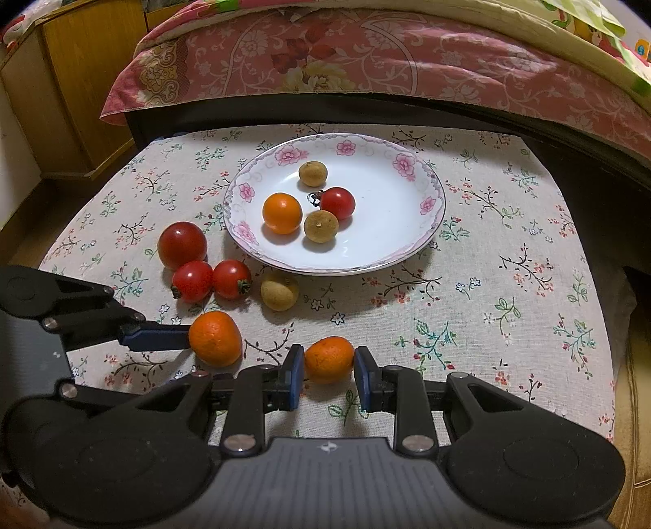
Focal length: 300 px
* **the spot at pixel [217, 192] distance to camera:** 299 mm
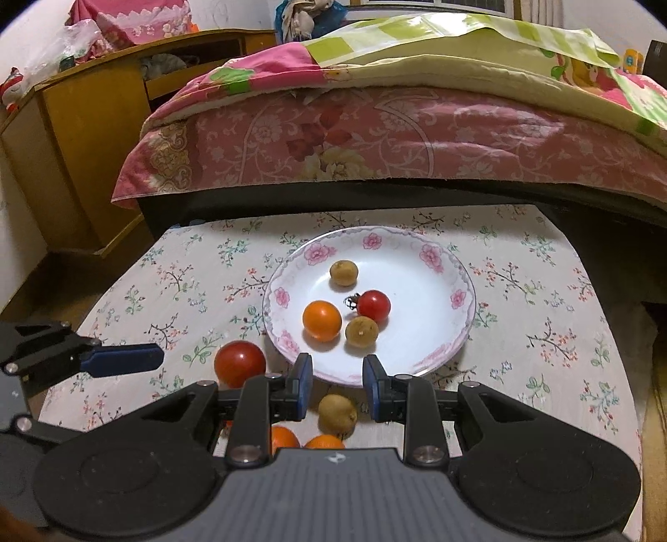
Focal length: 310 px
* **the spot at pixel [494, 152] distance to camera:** 298 mm
